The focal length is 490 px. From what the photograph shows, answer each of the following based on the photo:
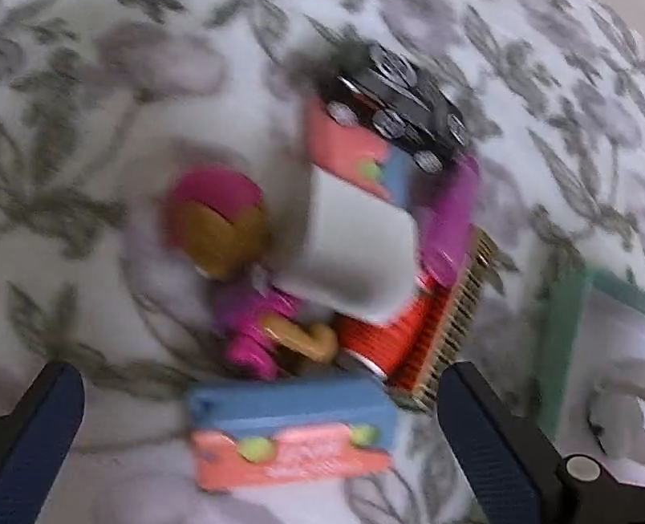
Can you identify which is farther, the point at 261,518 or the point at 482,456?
the point at 261,518

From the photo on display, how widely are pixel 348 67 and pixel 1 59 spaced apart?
0.539ft

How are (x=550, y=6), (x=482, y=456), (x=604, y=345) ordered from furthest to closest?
(x=550, y=6), (x=604, y=345), (x=482, y=456)

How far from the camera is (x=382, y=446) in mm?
166

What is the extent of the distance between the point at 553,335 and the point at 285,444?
0.442 feet

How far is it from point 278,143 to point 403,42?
4.09 inches

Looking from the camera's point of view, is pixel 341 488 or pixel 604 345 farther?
pixel 604 345

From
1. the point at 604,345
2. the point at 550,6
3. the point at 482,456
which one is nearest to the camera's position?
the point at 482,456

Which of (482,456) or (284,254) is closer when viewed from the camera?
(482,456)

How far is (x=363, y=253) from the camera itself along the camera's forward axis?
0.155 metres

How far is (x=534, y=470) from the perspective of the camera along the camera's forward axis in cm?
7.6

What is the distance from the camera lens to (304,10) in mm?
241

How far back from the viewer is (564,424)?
8.29 inches

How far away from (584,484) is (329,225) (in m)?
0.106

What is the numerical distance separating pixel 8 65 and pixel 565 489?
257mm

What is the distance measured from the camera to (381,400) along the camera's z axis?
0.161m

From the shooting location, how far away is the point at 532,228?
24.1 cm

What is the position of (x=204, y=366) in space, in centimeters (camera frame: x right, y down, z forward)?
(-4.3, 3.9, 17.6)

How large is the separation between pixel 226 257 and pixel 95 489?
9.8 cm

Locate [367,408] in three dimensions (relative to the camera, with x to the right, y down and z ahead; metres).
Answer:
(0.016, 0.049, 0.159)

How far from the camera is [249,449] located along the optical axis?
148 mm

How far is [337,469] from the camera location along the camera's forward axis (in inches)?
6.29

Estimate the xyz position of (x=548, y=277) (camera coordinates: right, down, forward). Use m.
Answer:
(0.117, 0.009, 0.235)
